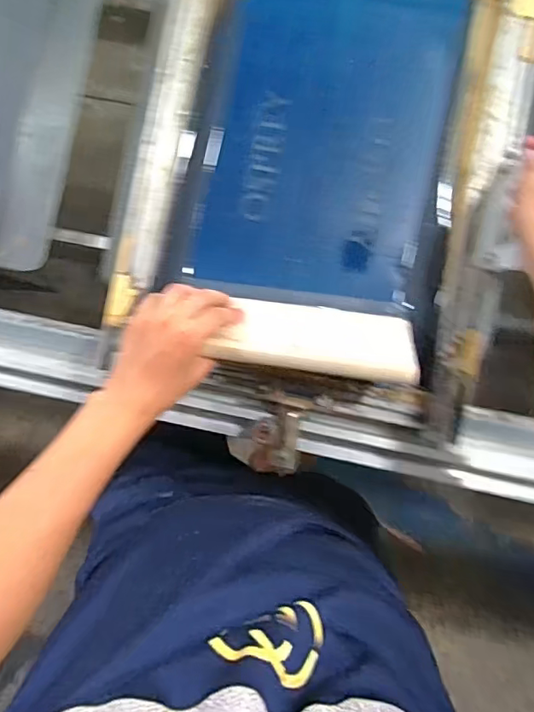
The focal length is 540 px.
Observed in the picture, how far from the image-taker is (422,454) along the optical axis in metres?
0.603

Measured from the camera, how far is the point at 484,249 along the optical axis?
56.7cm

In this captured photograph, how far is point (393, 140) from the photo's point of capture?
1.942 feet

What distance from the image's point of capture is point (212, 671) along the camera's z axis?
275 mm

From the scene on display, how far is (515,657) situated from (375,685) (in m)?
1.116

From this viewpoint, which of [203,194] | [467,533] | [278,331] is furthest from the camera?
[467,533]

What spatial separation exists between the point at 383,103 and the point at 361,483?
104.0 centimetres

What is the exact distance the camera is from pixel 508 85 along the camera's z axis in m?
0.562

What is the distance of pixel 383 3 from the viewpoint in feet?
1.857

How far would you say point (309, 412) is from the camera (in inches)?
23.18

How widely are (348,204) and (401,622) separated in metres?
0.415

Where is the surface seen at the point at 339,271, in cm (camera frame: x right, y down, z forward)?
(8.2, -9.9, 62.2)

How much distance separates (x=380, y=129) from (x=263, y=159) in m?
0.135

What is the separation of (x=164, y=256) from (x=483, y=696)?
49.26 inches

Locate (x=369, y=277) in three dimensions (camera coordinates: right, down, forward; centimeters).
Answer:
(11.5, -9.0, 61.4)

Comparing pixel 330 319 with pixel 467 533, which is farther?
pixel 467 533

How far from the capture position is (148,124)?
574mm

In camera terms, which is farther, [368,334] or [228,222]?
[228,222]

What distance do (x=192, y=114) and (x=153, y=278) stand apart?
192 millimetres

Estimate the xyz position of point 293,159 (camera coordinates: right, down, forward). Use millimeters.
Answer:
(31, -228, 608)

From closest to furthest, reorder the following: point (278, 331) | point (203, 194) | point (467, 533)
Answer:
point (278, 331) → point (203, 194) → point (467, 533)

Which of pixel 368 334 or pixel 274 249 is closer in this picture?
pixel 368 334

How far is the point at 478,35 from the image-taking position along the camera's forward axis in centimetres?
57.1
